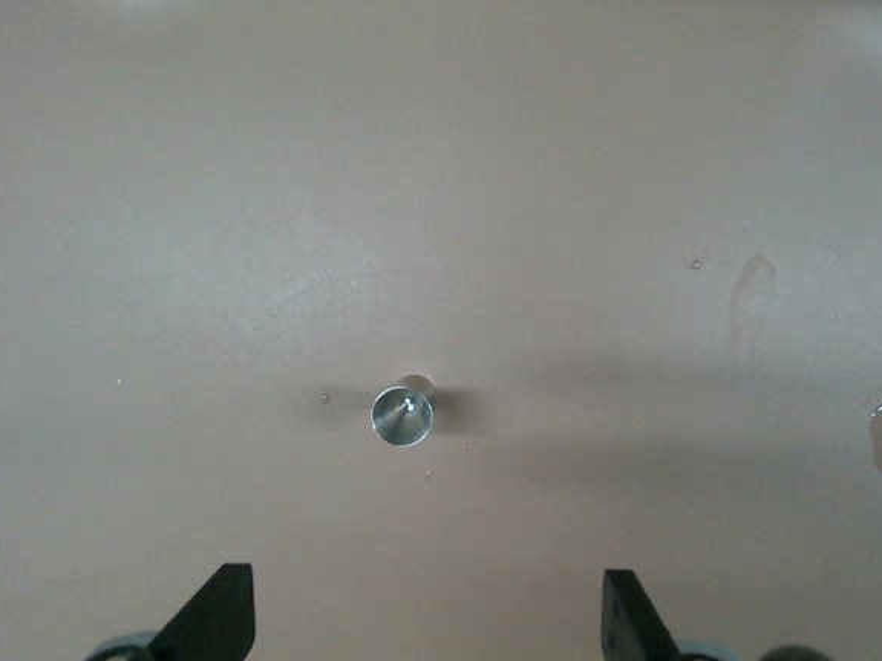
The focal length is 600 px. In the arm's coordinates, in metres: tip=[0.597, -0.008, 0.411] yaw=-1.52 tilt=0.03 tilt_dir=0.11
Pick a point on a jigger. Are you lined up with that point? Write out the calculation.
Jigger: at (401, 416)
Where the gripper would land: (456, 411)
Error right in the picture ≈ -0.042 m
Error up in the picture ≈ 0.008 m
Picture right, in the arm's axes = (cos(yaw), sin(yaw)) = (cos(-1.52), sin(-1.52)) = (0.051, -0.999)
Picture up, in the arm's axes = (-sin(yaw), cos(yaw)) = (0.999, 0.051)
Move = error right · picture right + error up · picture up = -0.042 · (0.051, -0.999) + 0.008 · (0.999, 0.051) = (0.006, 0.042) m
New position = tip + move = (0.597, -0.008) + (0.006, 0.042) = (0.603, 0.034) m
Distance to move = √(0.006² + 0.042²) = 0.042 m
Lined up (within 0.02 m)? 0.042 ≥ 0.02, so no
